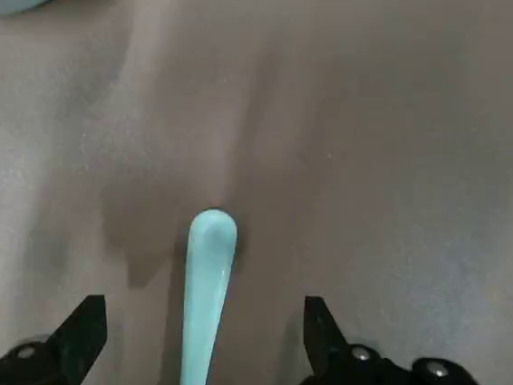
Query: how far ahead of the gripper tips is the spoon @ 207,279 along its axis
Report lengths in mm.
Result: 11 mm
